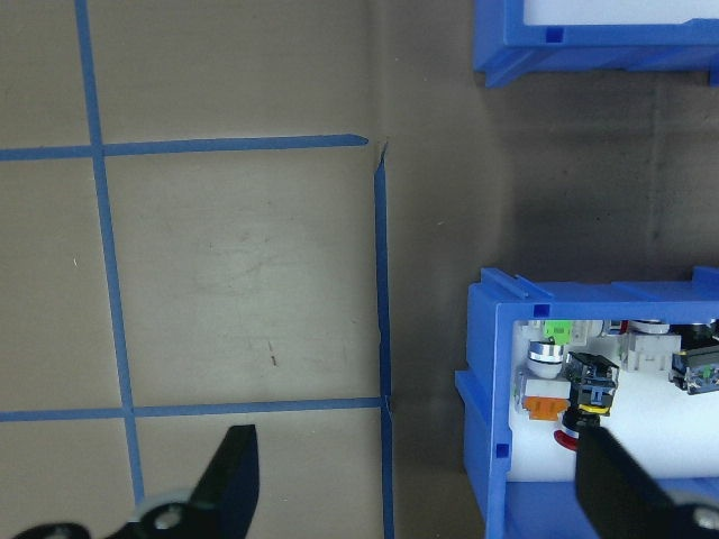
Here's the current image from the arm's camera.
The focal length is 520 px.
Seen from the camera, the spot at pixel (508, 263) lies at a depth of 0.462 meters.
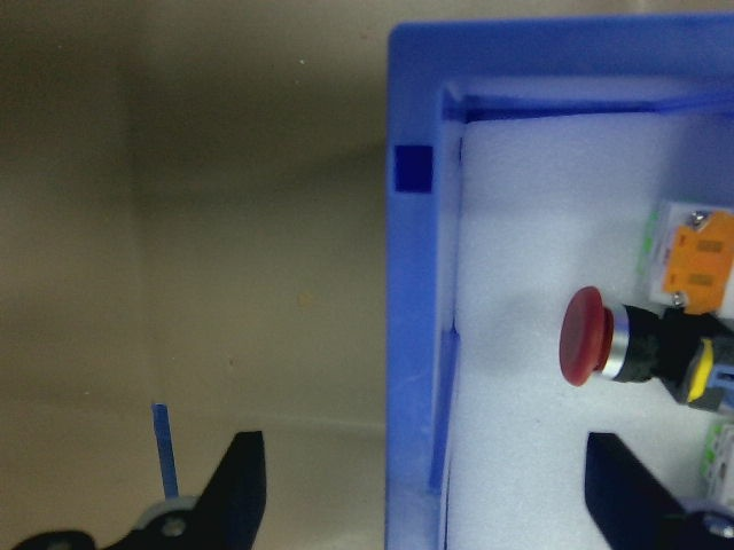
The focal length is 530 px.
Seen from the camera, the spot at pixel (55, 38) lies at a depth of 0.272 meters.
